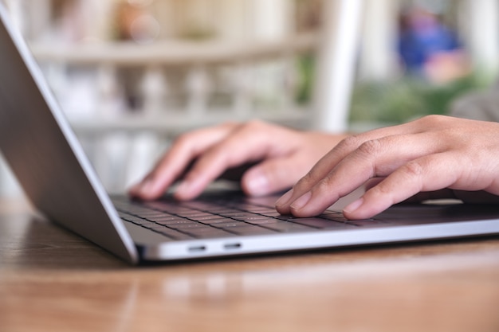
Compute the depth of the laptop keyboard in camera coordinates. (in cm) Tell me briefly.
Around 60.1 cm.
